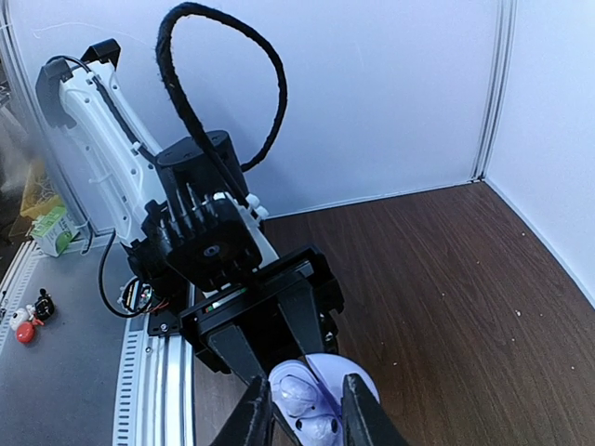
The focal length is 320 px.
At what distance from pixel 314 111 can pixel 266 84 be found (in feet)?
0.37

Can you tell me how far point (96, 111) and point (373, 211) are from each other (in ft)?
1.78

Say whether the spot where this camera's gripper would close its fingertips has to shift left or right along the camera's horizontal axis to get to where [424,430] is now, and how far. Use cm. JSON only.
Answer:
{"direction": "right", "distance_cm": 15.4}

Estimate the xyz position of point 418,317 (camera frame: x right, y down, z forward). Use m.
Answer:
(0.182, 0.150, 0.454)

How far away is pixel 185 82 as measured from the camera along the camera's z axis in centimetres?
50.5

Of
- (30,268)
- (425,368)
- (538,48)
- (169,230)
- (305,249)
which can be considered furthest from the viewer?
(30,268)

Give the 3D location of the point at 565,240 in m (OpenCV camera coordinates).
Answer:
(0.548, 0.040, 0.495)

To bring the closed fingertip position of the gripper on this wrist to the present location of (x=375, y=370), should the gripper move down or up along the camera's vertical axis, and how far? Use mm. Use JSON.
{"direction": "down", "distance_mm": 152}

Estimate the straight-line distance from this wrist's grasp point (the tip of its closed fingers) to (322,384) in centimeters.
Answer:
2.9

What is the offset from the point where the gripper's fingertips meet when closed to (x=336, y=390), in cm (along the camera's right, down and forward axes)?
(1.2, 1.4, 2.2)

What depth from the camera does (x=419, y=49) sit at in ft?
1.78

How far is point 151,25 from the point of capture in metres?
0.43

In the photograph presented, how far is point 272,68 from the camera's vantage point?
523mm

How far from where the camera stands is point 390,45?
52.8 centimetres

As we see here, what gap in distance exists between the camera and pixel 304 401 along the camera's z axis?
0.11m

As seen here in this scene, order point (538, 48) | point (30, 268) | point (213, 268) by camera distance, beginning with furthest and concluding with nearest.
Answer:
1. point (30, 268)
2. point (538, 48)
3. point (213, 268)

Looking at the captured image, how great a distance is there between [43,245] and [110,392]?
1.491 feet

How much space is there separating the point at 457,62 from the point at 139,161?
64.4 cm

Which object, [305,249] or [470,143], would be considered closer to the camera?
[305,249]

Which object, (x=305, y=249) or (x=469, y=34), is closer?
(x=305, y=249)

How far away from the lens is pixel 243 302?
0.570ft

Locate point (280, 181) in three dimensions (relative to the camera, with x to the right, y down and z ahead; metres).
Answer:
(-0.047, -0.085, 0.677)

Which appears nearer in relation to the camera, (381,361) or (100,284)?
(381,361)

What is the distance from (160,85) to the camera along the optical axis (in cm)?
49.9

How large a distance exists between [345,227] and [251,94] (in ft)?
1.03

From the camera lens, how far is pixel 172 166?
201 mm

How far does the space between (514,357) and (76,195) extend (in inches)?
35.51
